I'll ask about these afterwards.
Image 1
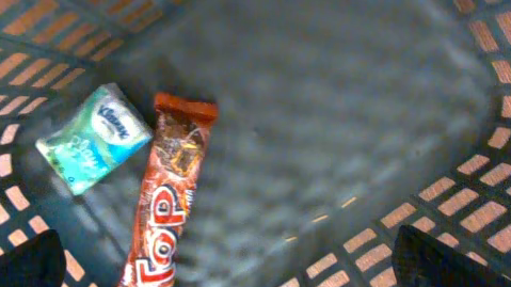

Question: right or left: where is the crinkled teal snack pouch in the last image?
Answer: Left.

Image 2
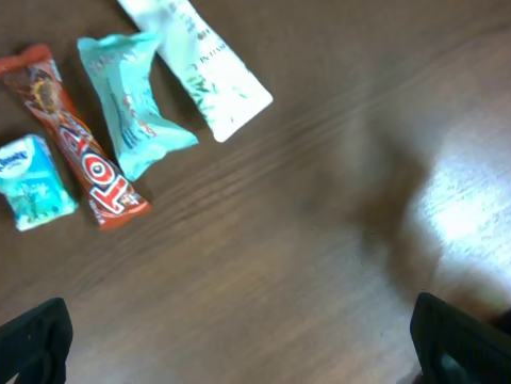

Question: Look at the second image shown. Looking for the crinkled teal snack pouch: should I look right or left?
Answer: Left.

